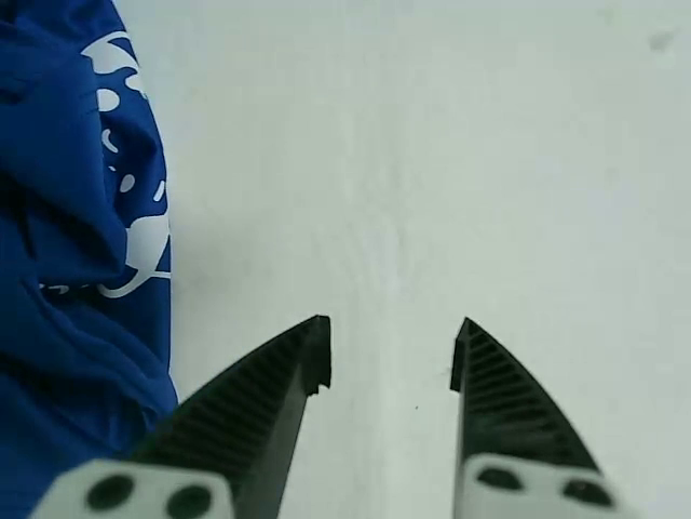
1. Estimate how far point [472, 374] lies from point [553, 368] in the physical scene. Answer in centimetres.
15.9 cm
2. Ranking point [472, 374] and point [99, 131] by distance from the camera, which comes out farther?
Point [99, 131]
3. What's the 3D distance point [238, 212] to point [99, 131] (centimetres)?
6.7 cm
